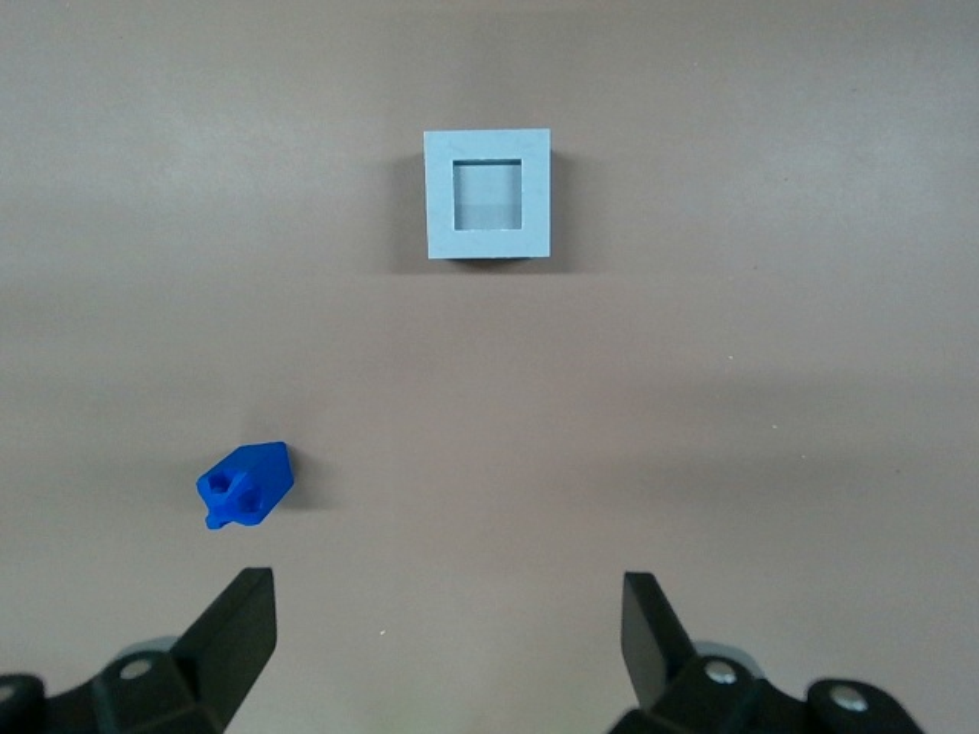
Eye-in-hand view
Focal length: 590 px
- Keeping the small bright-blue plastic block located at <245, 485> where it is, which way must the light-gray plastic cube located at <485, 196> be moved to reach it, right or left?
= left
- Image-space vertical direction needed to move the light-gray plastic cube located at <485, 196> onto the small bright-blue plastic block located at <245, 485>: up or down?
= down
